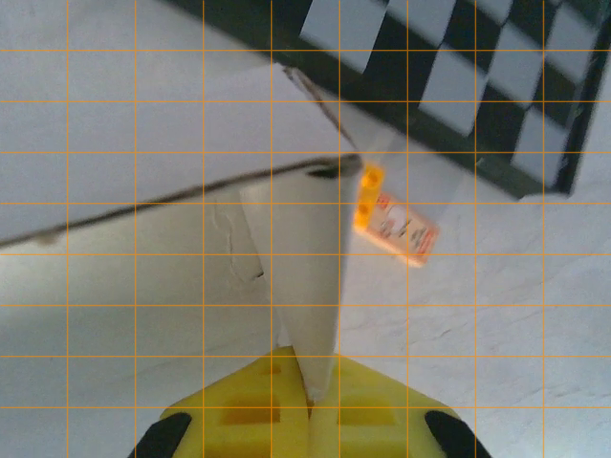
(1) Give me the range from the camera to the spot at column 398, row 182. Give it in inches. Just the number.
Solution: 10.3
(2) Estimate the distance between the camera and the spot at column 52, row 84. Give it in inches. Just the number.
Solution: 7.3
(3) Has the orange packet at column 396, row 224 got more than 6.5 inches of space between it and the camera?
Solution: Yes
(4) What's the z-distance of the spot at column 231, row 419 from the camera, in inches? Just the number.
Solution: 2.7
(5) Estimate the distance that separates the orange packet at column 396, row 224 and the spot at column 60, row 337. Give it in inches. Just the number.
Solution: 7.4
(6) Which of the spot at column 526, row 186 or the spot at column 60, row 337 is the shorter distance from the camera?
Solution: spot at column 60, row 337
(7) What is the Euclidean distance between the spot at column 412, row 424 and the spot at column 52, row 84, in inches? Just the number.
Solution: 8.5
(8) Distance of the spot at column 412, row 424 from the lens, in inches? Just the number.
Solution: 2.4
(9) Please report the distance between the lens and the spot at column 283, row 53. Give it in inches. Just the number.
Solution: 8.3
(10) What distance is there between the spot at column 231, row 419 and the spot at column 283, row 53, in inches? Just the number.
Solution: 7.7
